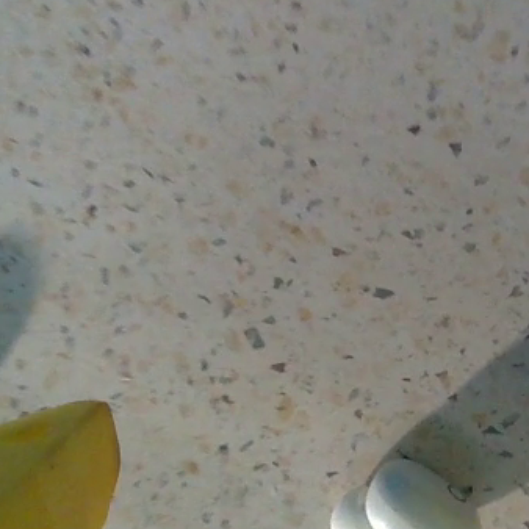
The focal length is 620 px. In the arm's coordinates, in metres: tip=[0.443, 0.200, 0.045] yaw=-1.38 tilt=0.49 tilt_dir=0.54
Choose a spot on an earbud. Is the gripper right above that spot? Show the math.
Earbud: pixel (409, 512)
Going straight down, the gripper lands at: (372, 380)
Gap right in the image ≈ 0.008 m
Gap up in the image ≈ -0.020 m
Image right, in the arm's axes = (cos(yaw), sin(yaw)) = (cos(-1.38), sin(-1.38)) = (0.190, -0.982)
Image up, in the arm's axes = (-sin(yaw), cos(yaw)) = (0.982, 0.190)
Move = gap right · image right + gap up · image up = 0.008 · (0.190, -0.982) + (-0.020) · (0.982, 0.190) = (-0.018, -0.012) m
Target = tip + move = (0.443, 0.200) + (-0.018, -0.012) = (0.425, 0.188) m
Length of the move = √((-0.018)² + (-0.012)²) = 0.022 m
Lined up (within 0.02 m)? 0.022 ≥ 0.02, so no
